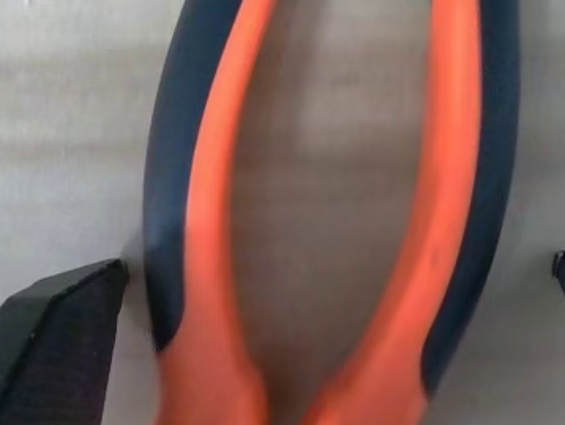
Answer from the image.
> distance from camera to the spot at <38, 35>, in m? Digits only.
0.10
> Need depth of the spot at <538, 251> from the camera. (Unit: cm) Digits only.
10
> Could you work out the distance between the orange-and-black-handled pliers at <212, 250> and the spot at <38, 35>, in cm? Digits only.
5
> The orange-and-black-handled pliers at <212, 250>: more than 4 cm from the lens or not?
Yep.
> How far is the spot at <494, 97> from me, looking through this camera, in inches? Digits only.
4
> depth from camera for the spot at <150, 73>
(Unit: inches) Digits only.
4
